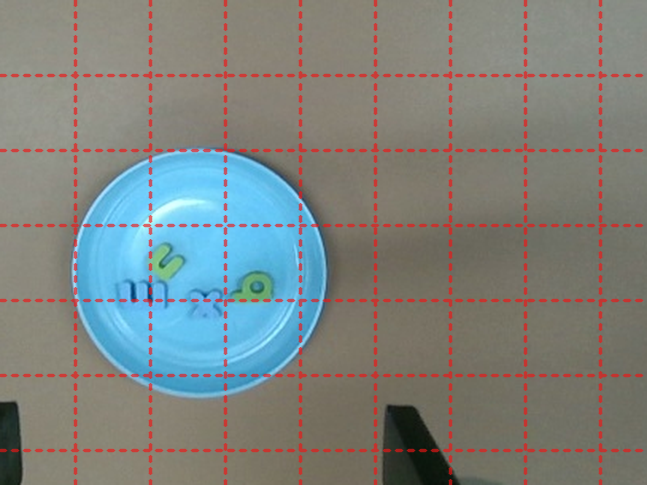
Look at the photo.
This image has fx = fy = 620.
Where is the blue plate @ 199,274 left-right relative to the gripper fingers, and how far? left by 24 millimetres
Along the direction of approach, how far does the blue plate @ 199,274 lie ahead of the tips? 341 millimetres
